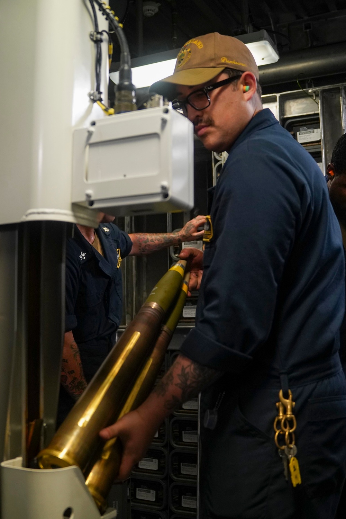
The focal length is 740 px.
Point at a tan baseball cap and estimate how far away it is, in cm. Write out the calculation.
Pixel: (206, 62)
Edge pixels: (149, 89), (247, 47)
Span in the image = sqrt((247 - 149)**2 + (89 - 47)**2) = 107 px
Physical span ~ 25.6 cm
Depth = focal length * physical span / span in the image = 740 * 25.6 / 107 = 177.0 cm
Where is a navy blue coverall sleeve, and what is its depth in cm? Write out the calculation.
Pixel: (244, 260)
Edge pixels: (219, 369), (266, 154)
Span in the image = sqrt((266 - 219)**2 + (369 - 154)**2) = 220 px
Physical span ~ 44.6 cm
Depth = focal length * physical span / span in the image = 740 * 44.6 / 220 = 150.0 cm
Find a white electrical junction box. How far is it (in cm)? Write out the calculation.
Pixel: (135, 162)
Edge pixels: (72, 173), (193, 153)
Span in the image = sqrt((193 - 72)**2 + (173 - 153)**2) = 123 px
Physical span ~ 22.3 cm
Depth = focal length * physical span / span in the image = 740 * 22.3 / 123 = 134.2 cm
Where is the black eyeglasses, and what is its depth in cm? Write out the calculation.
Pixel: (200, 96)
Edge pixels: (174, 109), (240, 75)
Span in the image = sqrt((240 - 174)**2 + (109 - 75)**2) = 74 px
Physical span ~ 17.9 cm
Depth = focal length * physical span / span in the image = 740 * 17.9 / 74 = 179.0 cm
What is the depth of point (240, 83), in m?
1.798
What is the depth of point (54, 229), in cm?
144.7
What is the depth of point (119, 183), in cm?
134.4
